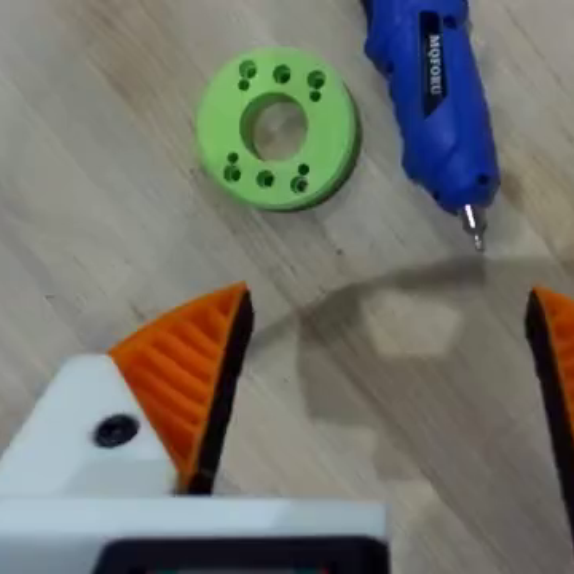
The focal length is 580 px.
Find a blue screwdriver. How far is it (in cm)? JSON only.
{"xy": [418, 48], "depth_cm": 28.7}
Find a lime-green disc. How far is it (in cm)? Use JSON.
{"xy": [276, 74], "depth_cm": 32.0}
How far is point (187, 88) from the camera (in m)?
0.340
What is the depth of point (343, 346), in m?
0.340
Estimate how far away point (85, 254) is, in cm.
35.0
